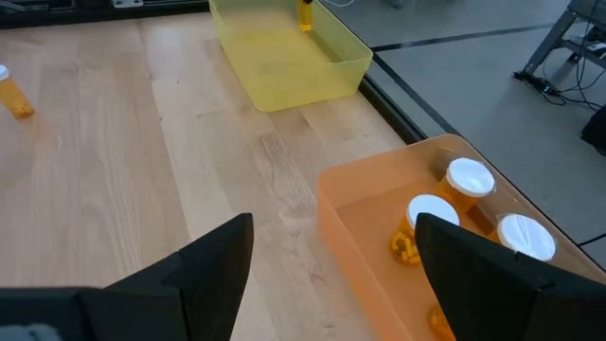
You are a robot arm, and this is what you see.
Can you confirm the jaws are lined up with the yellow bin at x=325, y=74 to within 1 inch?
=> No.
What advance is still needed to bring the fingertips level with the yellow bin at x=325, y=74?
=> 0.35 metres.
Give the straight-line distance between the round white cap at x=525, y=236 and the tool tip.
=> 0.24 metres.
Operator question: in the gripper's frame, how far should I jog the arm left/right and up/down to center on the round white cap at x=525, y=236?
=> 0.18 metres right, 0.09 metres down.
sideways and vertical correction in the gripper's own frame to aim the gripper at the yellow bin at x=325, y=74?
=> 0.02 metres right, 0.03 metres up.
